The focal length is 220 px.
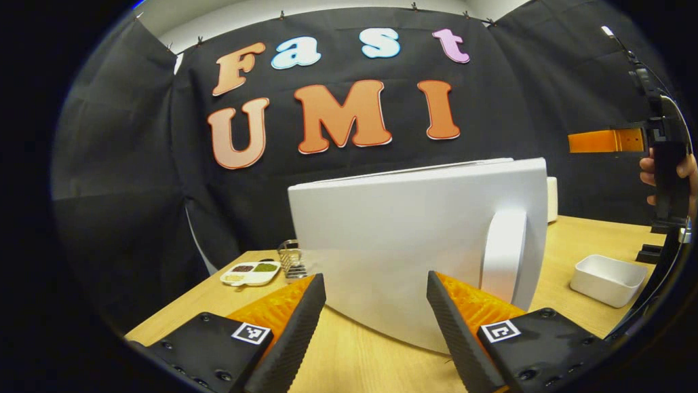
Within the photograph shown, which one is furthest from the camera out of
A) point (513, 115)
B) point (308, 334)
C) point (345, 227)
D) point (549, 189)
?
point (513, 115)

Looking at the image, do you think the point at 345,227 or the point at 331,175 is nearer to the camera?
the point at 345,227

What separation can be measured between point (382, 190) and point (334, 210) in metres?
0.083

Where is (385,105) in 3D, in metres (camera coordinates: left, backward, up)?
(-0.140, -0.784, 0.410)

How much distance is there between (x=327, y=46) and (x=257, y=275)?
3.415ft

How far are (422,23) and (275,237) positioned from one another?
1411mm

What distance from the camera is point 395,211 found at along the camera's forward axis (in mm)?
185

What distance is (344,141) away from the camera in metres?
0.807

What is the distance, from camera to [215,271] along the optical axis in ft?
2.903

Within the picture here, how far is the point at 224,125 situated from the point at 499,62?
1.328m

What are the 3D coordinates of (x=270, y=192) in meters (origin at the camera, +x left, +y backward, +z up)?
(0.317, -0.840, 0.015)

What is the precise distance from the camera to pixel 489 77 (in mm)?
691

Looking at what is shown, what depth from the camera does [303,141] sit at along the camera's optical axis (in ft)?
2.630

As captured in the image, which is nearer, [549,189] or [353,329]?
[353,329]

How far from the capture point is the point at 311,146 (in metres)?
0.805

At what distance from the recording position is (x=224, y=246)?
35.78 inches

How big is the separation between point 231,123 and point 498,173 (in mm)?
959

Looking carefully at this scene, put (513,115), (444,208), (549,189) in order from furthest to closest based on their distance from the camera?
(513,115), (549,189), (444,208)

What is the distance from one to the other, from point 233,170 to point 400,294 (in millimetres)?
855

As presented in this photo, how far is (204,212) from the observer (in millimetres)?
858

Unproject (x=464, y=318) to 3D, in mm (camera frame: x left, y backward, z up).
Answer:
(-53, -78, -68)

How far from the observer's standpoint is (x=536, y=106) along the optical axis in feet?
2.040
